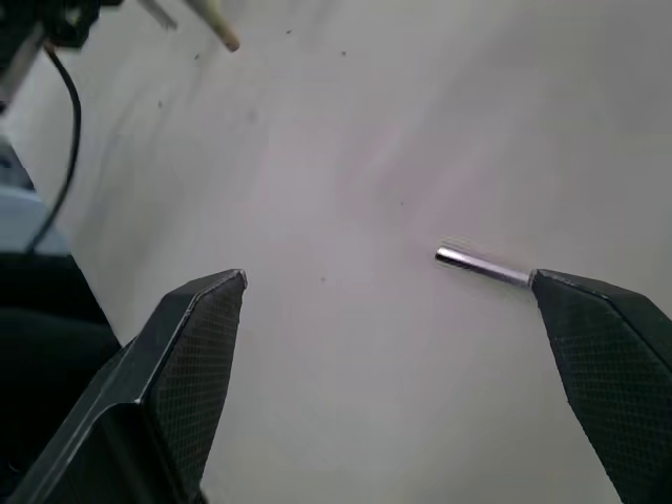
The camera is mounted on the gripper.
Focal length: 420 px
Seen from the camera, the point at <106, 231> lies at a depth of 29 cm.
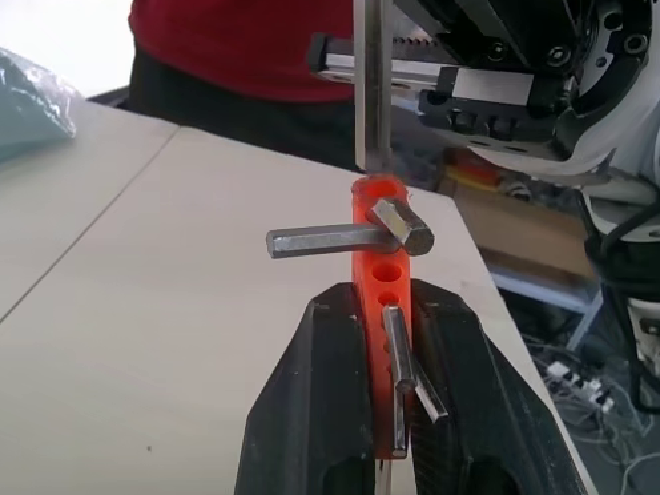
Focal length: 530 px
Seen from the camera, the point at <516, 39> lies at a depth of 11 cm.
